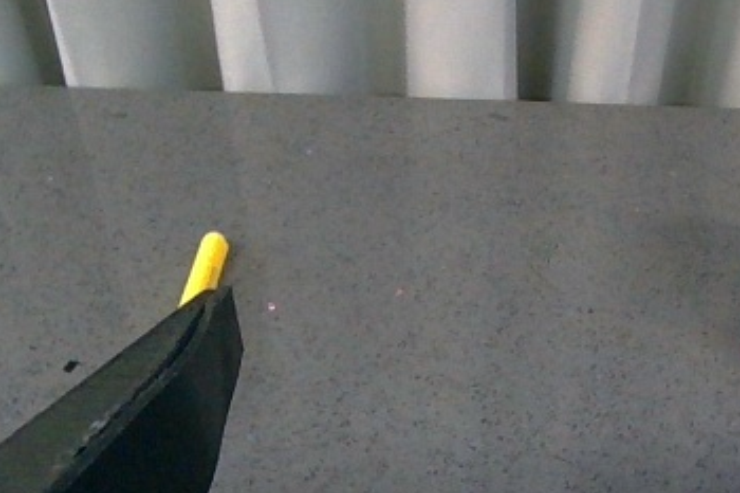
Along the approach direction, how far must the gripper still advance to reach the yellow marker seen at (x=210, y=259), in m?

0.299

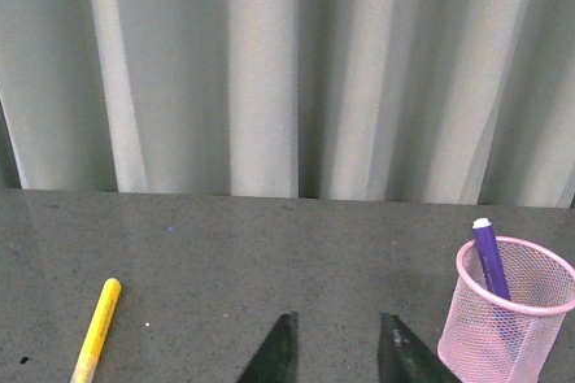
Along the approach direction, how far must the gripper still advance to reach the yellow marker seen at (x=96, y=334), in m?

0.247

